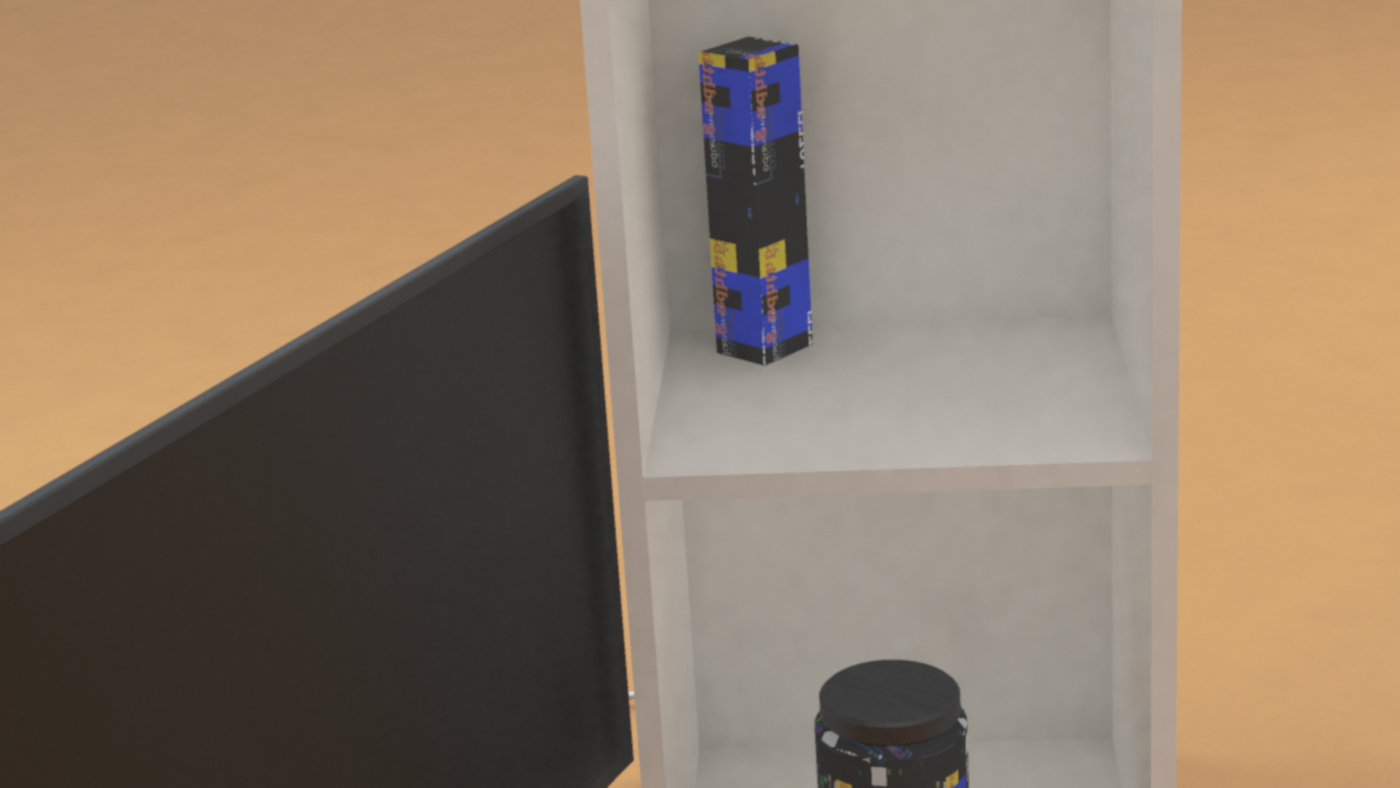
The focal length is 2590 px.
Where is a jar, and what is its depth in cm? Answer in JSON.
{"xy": [891, 728], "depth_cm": 143.9}
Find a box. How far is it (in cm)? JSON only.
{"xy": [756, 198], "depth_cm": 148.0}
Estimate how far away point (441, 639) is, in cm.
125.7
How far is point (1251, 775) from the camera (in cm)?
164.3
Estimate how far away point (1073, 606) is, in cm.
163.8
